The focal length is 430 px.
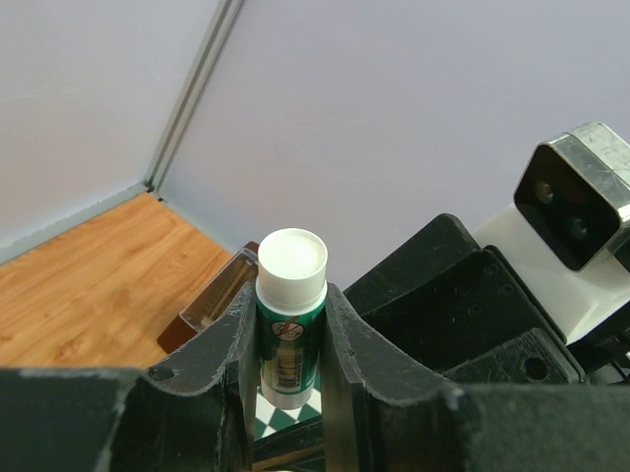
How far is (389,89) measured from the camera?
710 millimetres

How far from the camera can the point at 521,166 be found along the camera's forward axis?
70.4 centimetres

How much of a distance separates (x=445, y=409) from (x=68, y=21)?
55.6 cm

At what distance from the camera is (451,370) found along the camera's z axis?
16.3cm

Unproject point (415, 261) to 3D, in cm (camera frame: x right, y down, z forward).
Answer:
(4.2, 1.0, 17.9)

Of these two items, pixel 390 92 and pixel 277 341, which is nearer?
pixel 277 341

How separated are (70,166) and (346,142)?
450 millimetres

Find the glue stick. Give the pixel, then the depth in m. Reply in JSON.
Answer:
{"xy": [290, 296], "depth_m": 0.108}

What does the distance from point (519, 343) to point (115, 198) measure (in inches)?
30.66

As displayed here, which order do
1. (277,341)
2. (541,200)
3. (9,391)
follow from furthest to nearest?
(541,200), (277,341), (9,391)

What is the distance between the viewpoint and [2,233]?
0.568 m

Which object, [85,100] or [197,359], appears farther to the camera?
[85,100]

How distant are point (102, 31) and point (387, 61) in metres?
0.420

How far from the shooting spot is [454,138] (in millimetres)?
714

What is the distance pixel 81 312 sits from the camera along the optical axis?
568 millimetres

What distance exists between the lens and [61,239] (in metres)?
0.637

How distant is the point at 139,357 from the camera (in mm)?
568

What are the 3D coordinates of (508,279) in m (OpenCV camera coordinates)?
(0.076, 0.017, 0.171)
